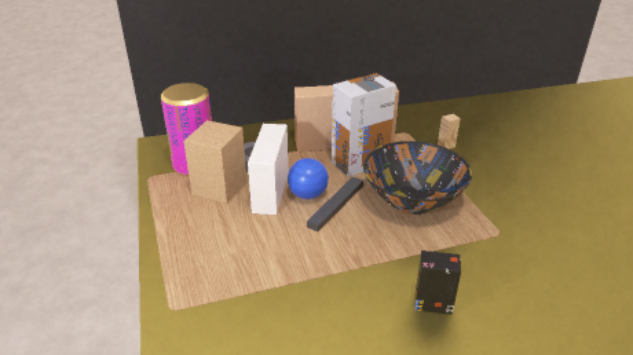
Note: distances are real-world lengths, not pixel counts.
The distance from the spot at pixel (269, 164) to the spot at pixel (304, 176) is 2.4 inches.
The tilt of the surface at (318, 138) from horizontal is 90 deg.
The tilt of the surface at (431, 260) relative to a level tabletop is 1 deg.
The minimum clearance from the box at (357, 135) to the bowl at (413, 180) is 0.9 inches.
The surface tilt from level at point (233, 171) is 90 deg.
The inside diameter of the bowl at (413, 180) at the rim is 5.4 inches.
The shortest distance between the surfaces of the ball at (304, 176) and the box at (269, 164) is 0.3 inches.
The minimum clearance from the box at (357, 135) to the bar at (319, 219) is 0.6 inches.
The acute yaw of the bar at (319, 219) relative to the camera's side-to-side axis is 58 deg.
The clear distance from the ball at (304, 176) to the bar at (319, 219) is 0.5 inches.
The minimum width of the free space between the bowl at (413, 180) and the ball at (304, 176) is 2.0 inches.
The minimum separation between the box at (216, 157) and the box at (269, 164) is 0.9 inches.
